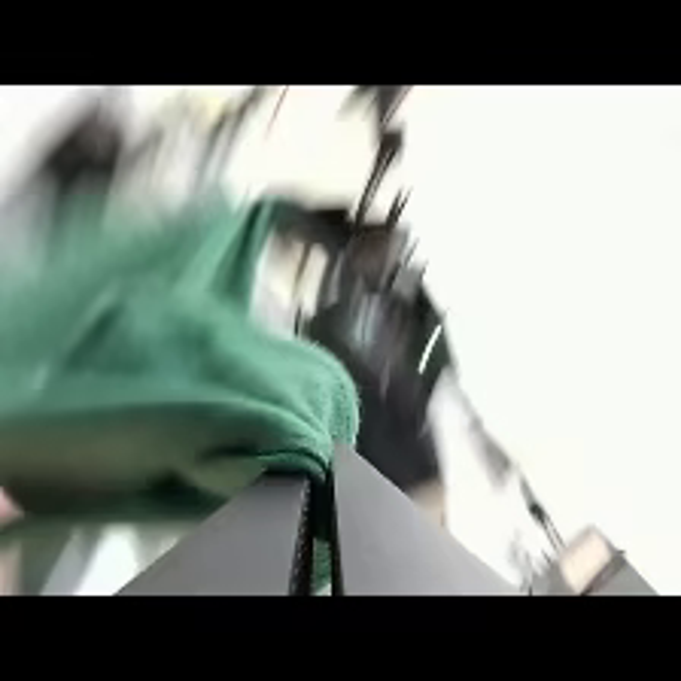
At what distance from the camera does the spot at 582,560 appear? A rough figure will do.
about 1.6 metres
